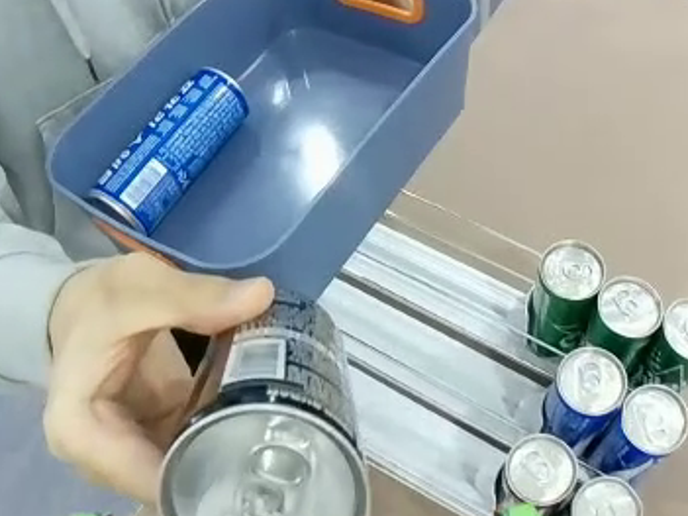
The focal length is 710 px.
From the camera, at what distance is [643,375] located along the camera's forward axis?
0.544 metres

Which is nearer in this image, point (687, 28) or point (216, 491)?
point (216, 491)

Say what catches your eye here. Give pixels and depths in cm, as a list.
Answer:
- dispenser (420, 346): 65.6 cm
- blue bin (324, 140): 52.9 cm

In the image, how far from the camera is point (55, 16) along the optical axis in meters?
0.452

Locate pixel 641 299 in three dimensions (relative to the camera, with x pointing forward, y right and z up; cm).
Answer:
(50.9, 22.9, -2.9)

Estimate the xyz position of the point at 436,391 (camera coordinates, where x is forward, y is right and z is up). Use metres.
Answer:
(0.633, 0.085, -0.121)

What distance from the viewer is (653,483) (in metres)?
0.569

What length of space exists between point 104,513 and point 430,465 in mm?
1172

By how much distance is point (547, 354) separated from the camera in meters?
0.622

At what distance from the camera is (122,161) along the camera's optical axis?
477 millimetres

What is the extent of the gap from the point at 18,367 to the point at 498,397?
0.437 metres

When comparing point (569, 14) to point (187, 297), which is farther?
point (569, 14)

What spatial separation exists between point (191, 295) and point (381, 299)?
434 millimetres

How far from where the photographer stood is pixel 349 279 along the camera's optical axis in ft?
2.311

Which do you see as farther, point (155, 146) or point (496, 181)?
point (496, 181)

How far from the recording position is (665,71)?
80.6 centimetres

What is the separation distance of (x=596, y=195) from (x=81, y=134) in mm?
524

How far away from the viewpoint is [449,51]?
1.483 ft
